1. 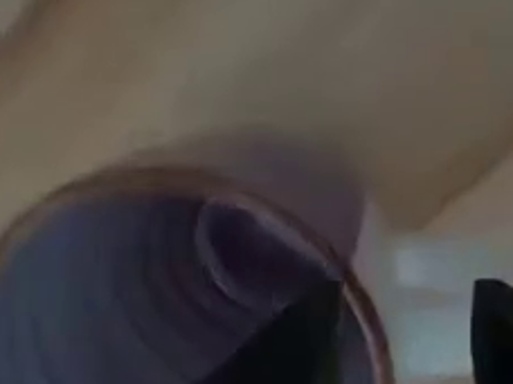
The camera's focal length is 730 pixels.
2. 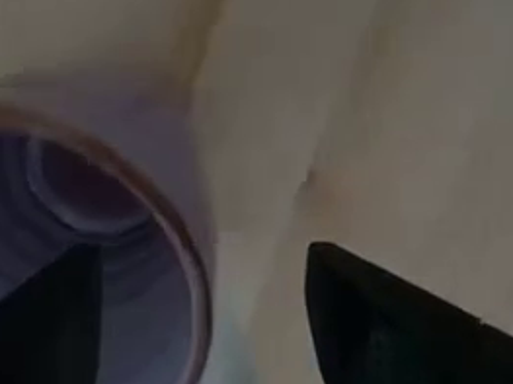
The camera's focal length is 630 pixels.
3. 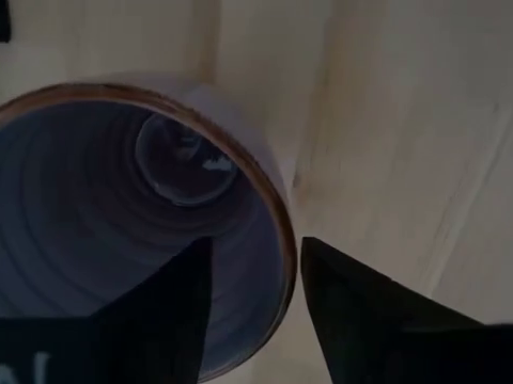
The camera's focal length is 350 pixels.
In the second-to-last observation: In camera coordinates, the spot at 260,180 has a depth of 0.241 meters.
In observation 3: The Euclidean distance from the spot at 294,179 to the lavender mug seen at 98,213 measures 0.104 meters.
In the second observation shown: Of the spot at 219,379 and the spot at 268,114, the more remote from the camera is the spot at 219,379.
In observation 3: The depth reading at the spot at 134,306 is 0.061 meters.
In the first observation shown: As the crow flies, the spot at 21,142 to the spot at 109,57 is 0.044 meters.
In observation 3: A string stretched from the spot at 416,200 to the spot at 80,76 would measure 0.196 meters.
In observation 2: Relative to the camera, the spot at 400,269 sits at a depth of 0.257 meters.
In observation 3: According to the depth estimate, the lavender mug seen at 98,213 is 0.151 meters from the camera.
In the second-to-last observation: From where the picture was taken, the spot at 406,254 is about 0.255 meters away.
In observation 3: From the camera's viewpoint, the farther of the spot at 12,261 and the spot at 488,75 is the spot at 488,75.
